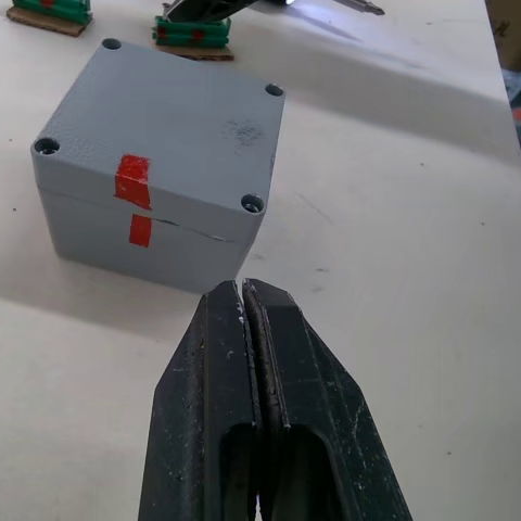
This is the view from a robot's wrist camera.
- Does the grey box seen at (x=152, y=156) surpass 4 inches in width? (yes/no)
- No.
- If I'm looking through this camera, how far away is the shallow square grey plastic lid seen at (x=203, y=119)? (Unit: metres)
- 0.151 metres.
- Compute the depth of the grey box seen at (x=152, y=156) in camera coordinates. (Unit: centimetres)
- 13.7 centimetres.
